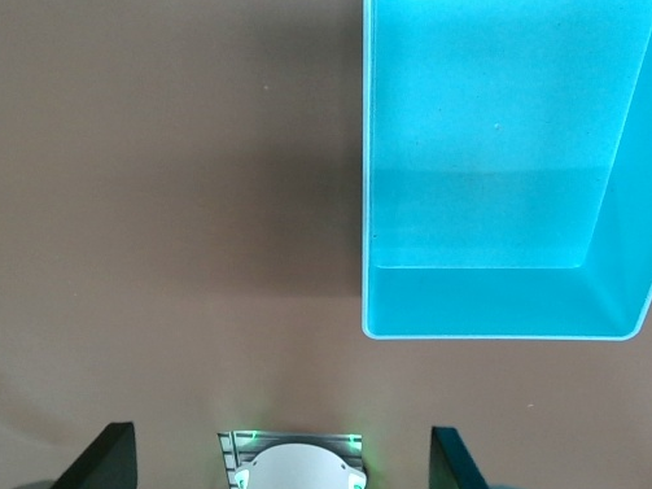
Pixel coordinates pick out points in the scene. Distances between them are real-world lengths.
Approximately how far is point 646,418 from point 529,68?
1.591ft

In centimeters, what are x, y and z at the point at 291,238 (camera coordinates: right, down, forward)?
(-3.6, -0.6, 51.5)

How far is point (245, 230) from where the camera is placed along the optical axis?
0.513m

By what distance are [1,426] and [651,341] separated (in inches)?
33.69

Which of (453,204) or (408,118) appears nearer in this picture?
(408,118)

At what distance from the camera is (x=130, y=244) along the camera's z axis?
20.83 inches

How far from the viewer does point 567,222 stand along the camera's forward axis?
0.491 meters

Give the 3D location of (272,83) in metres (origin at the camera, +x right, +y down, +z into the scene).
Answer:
(-0.046, -0.139, 0.436)

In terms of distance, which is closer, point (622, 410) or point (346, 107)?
point (346, 107)

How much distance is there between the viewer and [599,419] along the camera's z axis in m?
0.635

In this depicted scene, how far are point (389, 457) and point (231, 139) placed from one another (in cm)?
48.9

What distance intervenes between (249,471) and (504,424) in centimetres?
34.7

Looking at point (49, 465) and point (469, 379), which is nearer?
point (469, 379)

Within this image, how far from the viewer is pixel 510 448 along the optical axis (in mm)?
673

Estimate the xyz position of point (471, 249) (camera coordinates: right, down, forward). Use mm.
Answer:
(148, 6, 512)

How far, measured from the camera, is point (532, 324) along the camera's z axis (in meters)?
0.448

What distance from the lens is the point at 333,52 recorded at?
42.0 centimetres

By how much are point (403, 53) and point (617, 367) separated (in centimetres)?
44.6

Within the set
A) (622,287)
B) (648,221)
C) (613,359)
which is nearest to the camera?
(648,221)

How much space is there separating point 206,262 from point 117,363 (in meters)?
0.207

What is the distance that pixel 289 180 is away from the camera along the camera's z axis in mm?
483

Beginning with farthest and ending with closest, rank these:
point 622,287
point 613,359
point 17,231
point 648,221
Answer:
point 613,359
point 17,231
point 622,287
point 648,221

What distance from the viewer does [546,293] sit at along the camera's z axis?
0.486m
